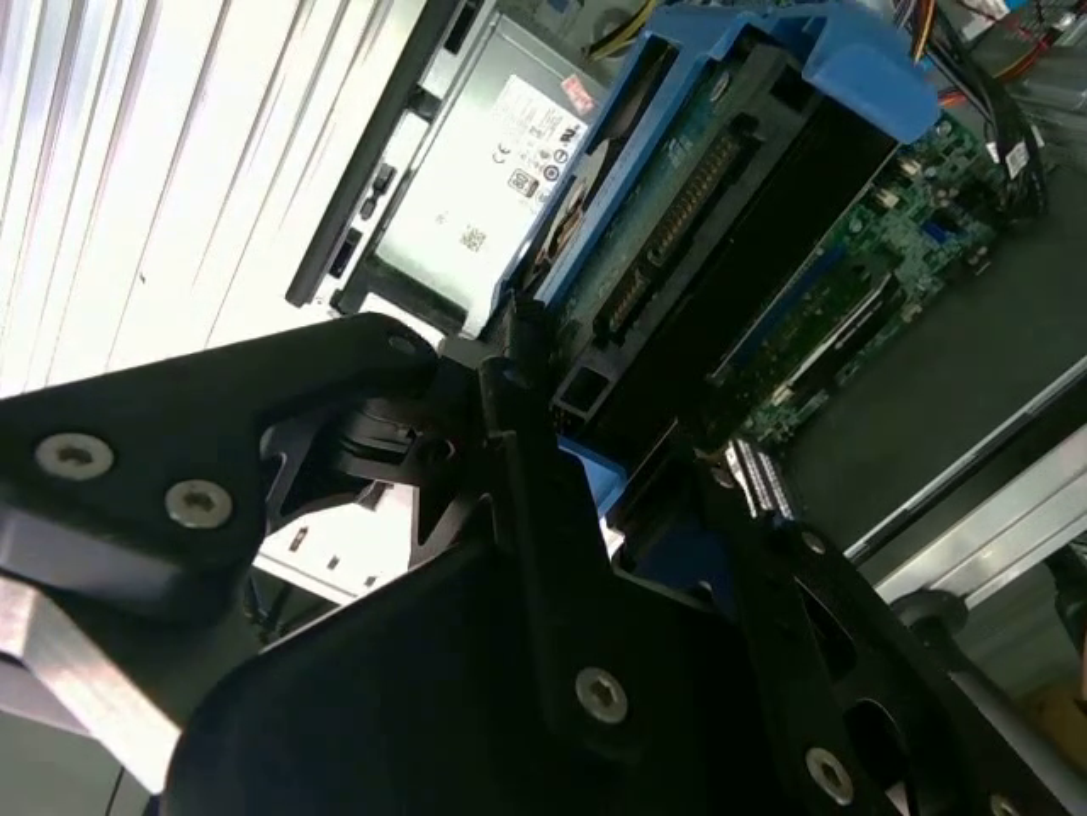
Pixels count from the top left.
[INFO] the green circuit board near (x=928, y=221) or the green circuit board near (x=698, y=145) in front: the green circuit board near (x=698, y=145)
